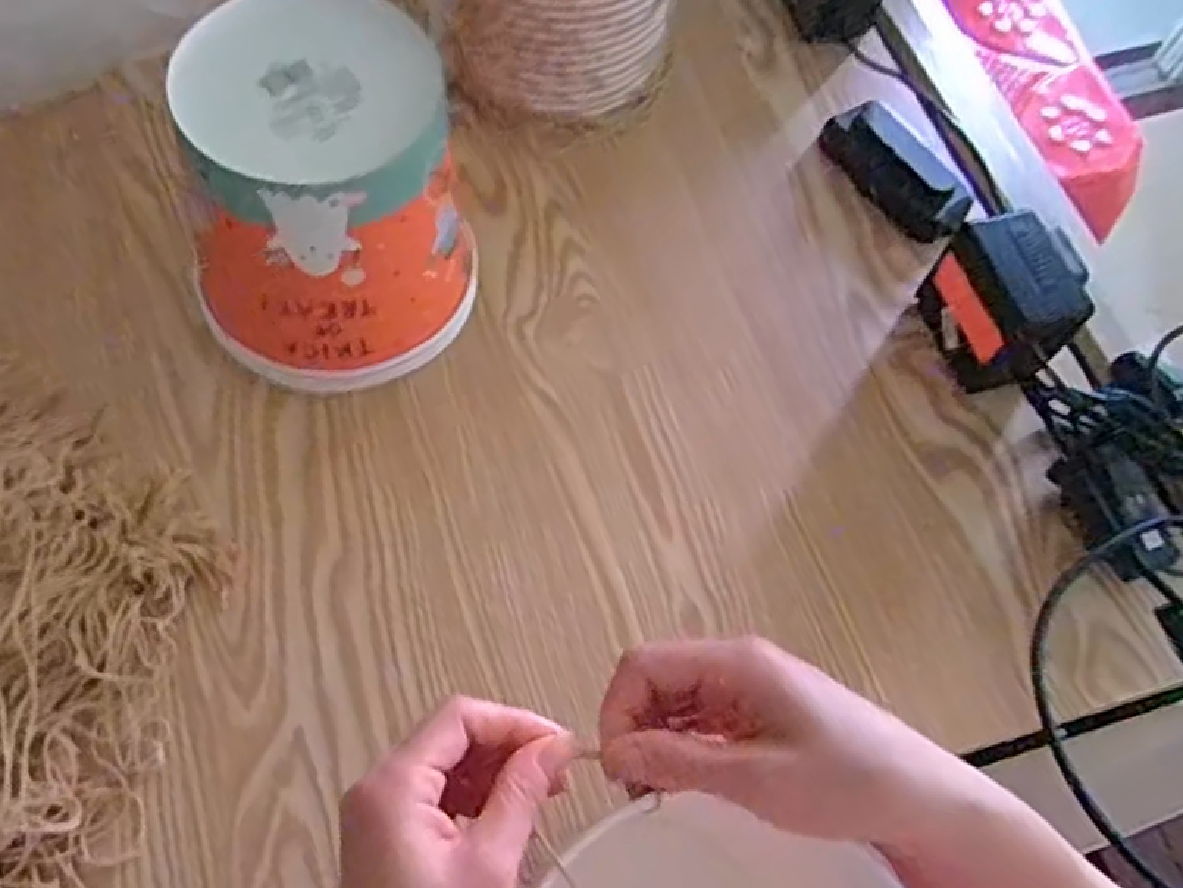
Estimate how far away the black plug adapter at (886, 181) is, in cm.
62.2
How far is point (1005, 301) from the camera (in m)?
0.524
